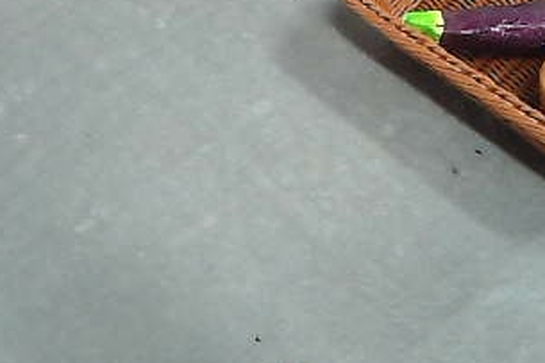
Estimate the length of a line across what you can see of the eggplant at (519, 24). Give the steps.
Actual span ≈ 3.5 cm
Opposite edges: (517, 6), (523, 54)
Span in the image = sqrt((523 - 517)^2 + (54 - 6)^2) = 48 px
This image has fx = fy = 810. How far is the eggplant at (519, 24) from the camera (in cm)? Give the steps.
Distance = focal length * actual span / span in the image = 810 * 3.5 / 48 = 59.1 cm
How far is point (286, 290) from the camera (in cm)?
55.6
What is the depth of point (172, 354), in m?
0.54
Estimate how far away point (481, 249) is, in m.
0.55
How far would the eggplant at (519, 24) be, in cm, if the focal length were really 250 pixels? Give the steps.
Distance = focal length * actual span / span in the image = 250 * 3.5 / 48 = 18.2 cm
